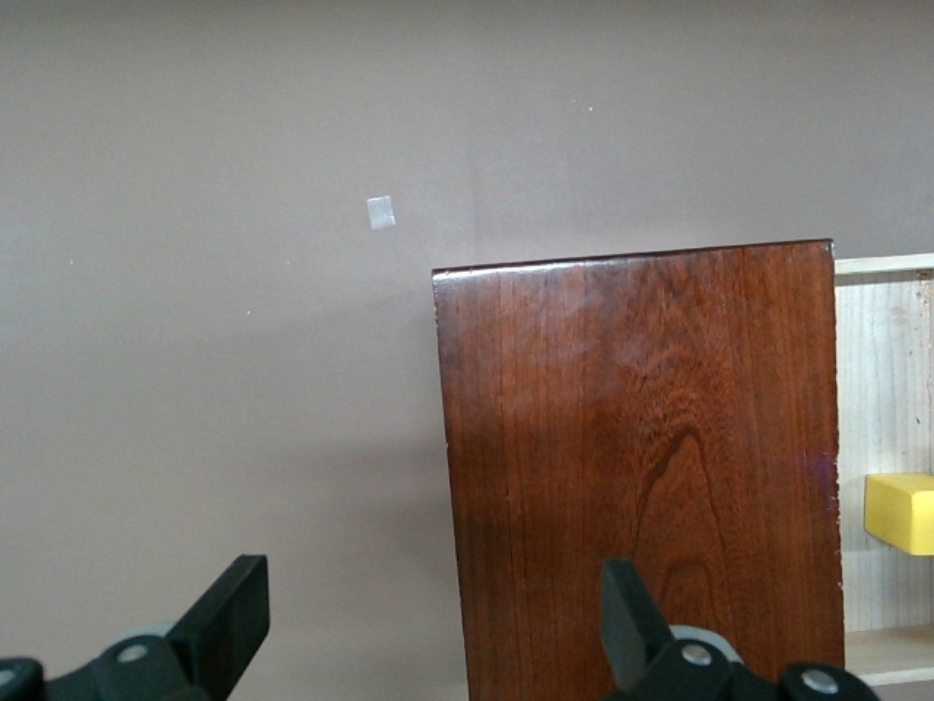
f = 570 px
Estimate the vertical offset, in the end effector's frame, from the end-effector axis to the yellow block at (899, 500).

Down: 71 mm.

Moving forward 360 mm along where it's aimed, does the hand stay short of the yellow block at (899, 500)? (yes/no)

No.

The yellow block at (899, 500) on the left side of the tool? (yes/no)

No.

